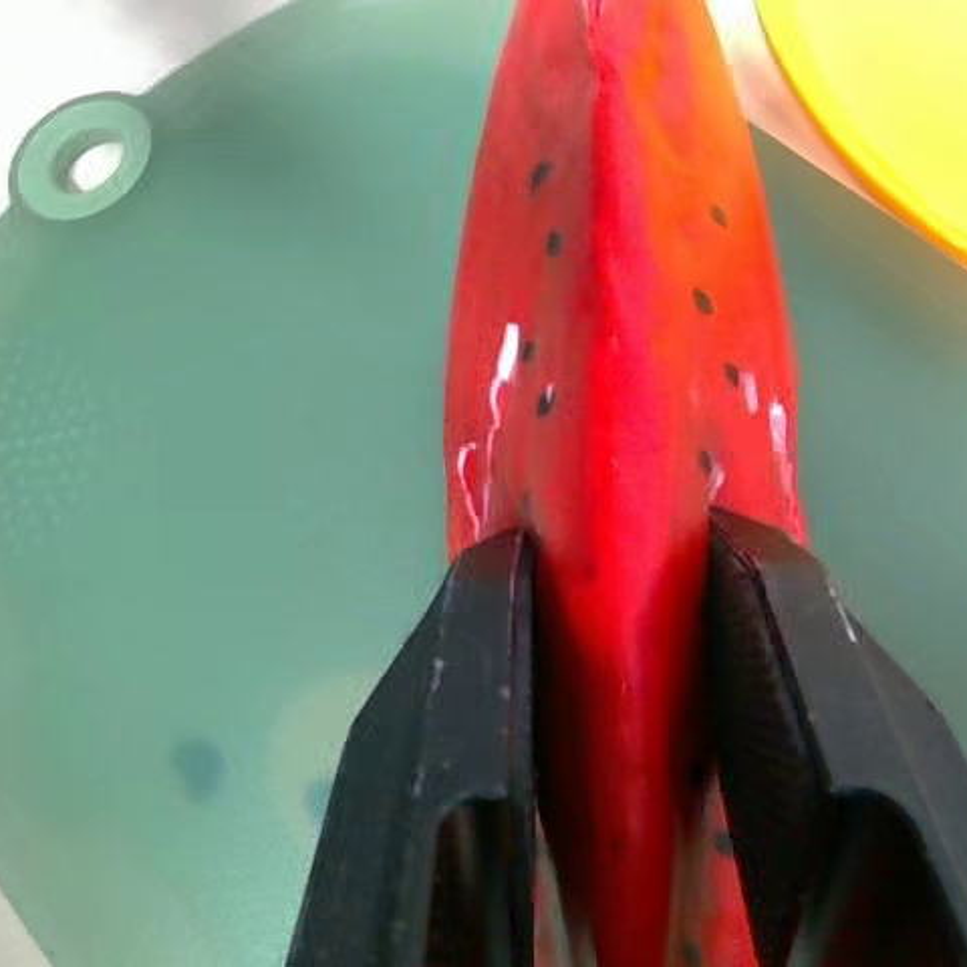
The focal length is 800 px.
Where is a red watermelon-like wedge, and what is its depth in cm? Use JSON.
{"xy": [623, 371], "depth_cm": 7.4}
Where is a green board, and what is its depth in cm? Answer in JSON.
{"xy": [170, 393], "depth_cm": 18.3}
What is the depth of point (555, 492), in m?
0.08
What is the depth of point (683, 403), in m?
0.08
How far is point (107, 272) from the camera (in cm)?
19.3
